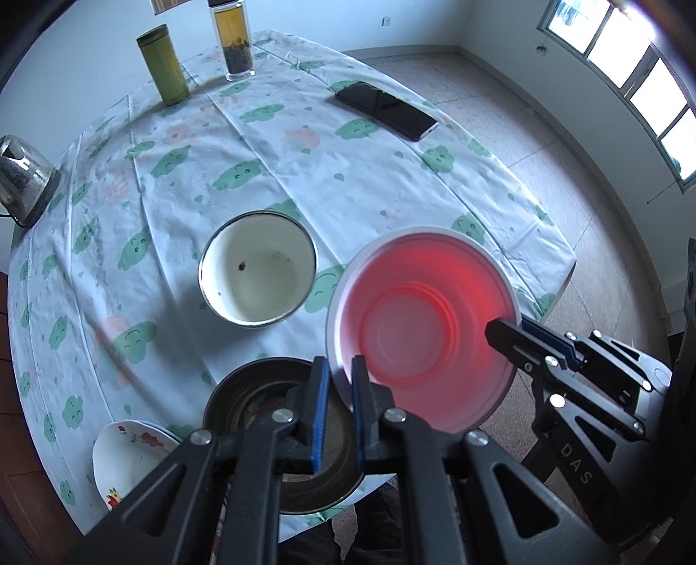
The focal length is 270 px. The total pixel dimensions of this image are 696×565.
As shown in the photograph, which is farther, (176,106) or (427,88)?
(427,88)

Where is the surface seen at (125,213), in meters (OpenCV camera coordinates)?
(-0.310, -0.120, 0.275)

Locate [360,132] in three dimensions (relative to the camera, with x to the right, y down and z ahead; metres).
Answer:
(0.029, -0.232, 0.323)

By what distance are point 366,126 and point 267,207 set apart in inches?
7.64

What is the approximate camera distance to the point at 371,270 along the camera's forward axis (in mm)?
142

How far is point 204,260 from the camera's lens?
0.215m

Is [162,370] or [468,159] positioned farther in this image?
[468,159]

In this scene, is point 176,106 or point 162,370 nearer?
point 162,370

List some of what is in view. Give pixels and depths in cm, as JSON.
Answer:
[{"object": "table", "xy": [304, 173], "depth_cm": 29.6}]

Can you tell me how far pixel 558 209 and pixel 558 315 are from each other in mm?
813

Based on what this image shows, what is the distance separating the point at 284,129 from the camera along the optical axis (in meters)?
0.319

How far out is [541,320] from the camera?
0.268 meters

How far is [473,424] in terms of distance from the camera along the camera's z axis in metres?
0.125

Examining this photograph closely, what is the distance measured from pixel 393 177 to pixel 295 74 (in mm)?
319

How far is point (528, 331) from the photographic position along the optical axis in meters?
0.130

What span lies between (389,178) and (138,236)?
331mm

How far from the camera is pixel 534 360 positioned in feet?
0.348

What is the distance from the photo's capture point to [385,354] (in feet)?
0.539
